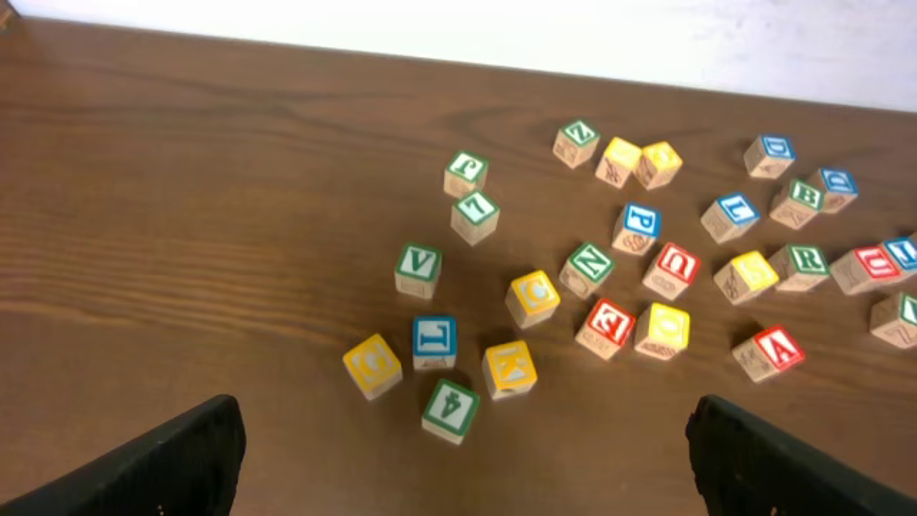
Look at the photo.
Input: When adding a border on one side to centre the blue-faced cube near (638, 224), which side gets the border, left or right?
Output: Right
Input: As a diptych made by cutting this image in two, which panel shows the blue-faced cube near (638, 224), left or right?
Output: Right
